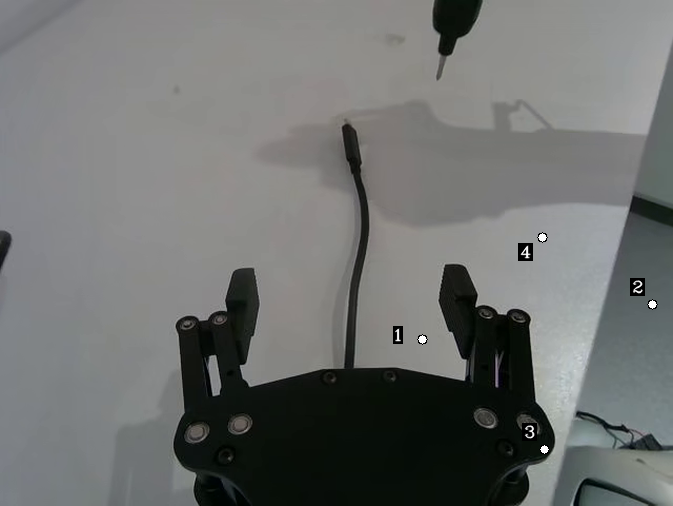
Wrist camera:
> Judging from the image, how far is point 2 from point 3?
127.7cm
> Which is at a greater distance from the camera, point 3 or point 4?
point 4
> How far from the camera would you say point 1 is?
21.6cm
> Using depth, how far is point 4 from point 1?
9.9cm
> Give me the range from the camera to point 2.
109.2cm
